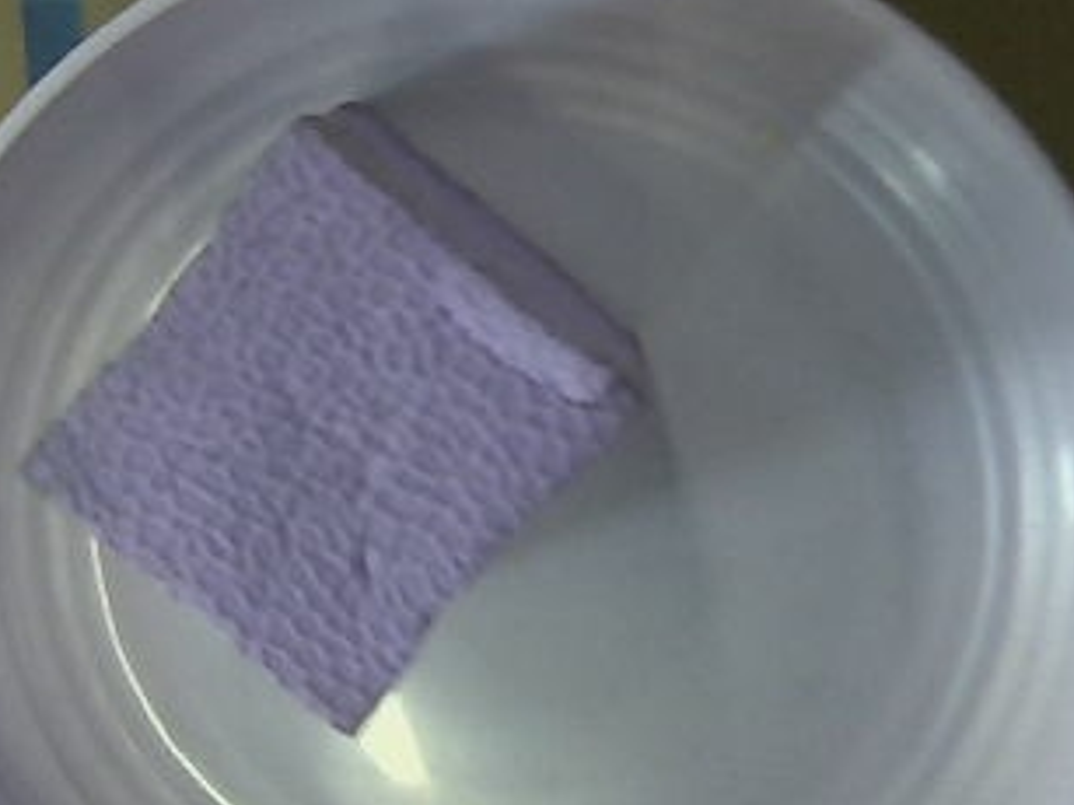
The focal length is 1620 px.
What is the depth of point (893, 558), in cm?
26.1
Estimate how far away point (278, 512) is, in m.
0.245
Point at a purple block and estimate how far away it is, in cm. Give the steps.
Location: (372, 379)
Endpoints: (190, 601), (500, 222)
Apparent size = √((500 − 190)² + (601 − 222)²) = 490 px
Real size ≈ 7.5 cm
Distance from the camera = focal length × real size ÷ apparent size = 1620 × 7.5 ÷ 490 = 24.8 cm
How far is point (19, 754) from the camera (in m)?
0.268
